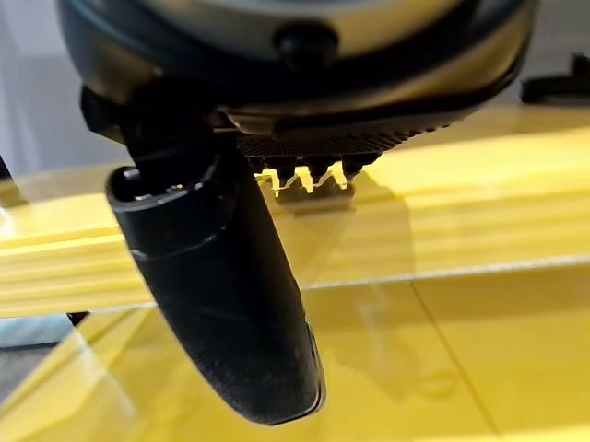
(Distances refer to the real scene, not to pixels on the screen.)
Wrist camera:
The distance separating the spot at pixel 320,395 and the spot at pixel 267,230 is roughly 3 inches.
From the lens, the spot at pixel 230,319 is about 3 inches away.
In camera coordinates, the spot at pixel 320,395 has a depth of 4 inches.
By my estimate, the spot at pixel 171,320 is 3 inches from the camera.
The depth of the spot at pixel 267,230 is 3 inches.
